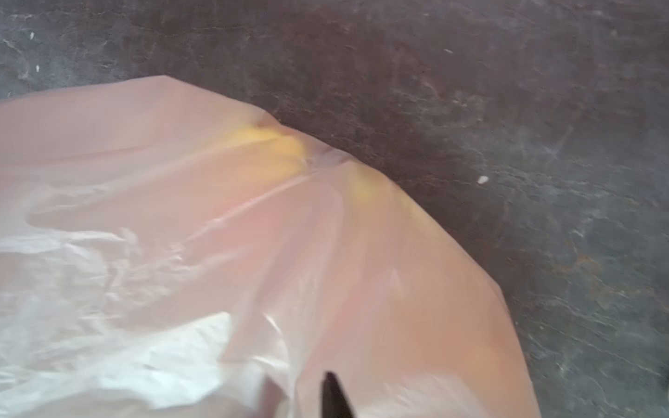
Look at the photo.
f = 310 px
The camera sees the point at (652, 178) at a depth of 27 centimeters.
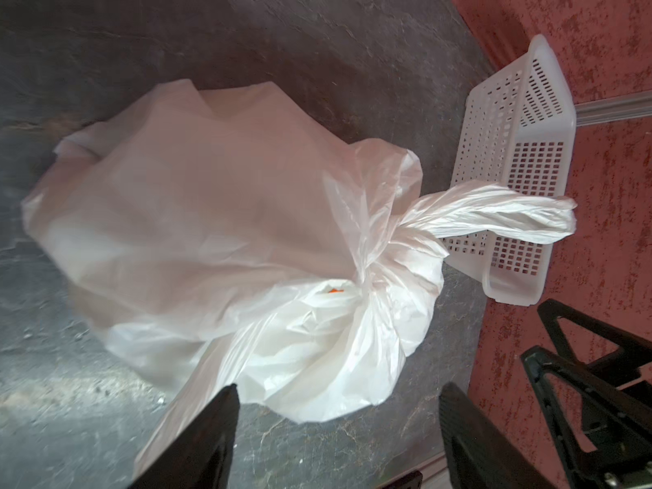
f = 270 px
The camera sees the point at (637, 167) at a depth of 51 centimeters.
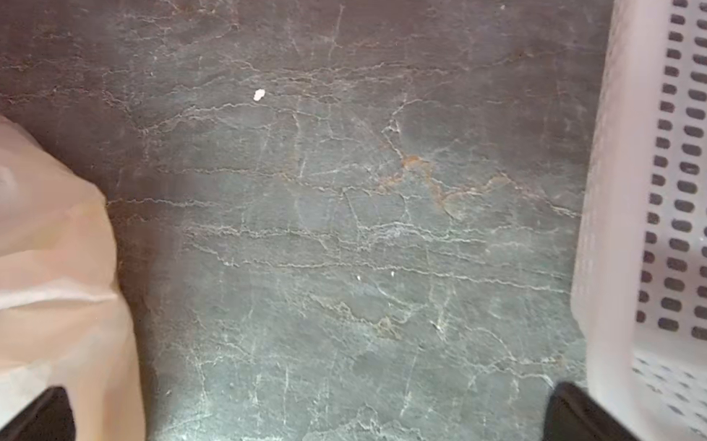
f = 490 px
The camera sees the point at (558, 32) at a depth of 28 centimeters.
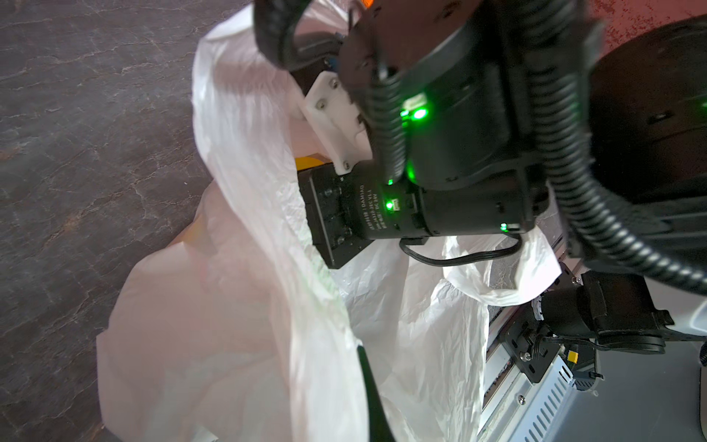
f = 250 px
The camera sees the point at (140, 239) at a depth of 27 centimeters.
